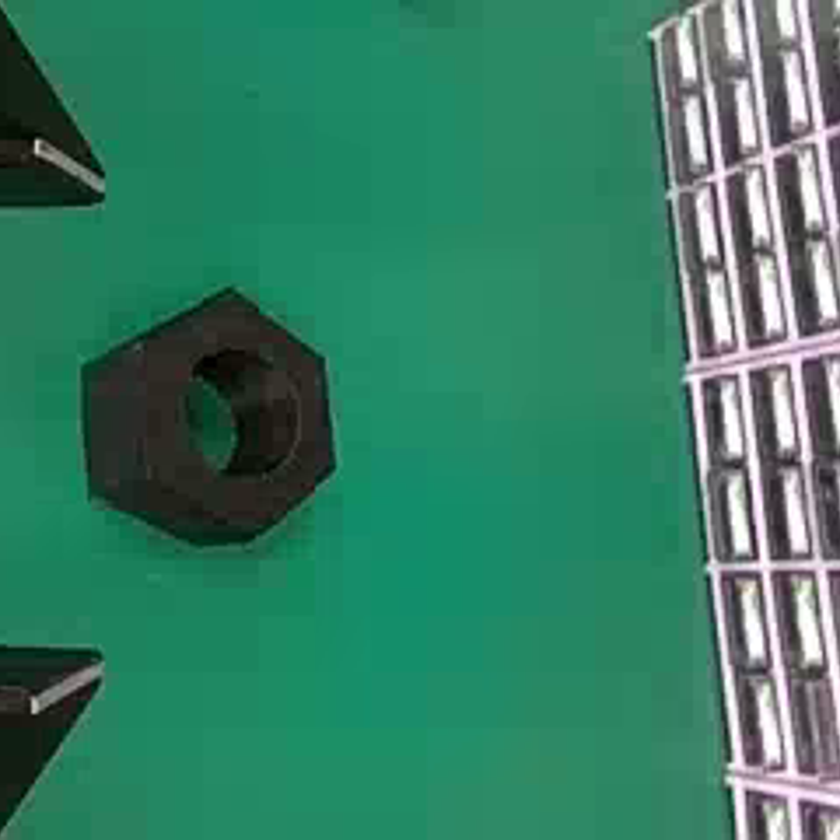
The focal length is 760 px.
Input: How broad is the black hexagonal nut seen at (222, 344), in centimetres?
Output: Around 10.1 centimetres.
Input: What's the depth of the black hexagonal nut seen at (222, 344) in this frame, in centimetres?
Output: Around 28.6 centimetres.
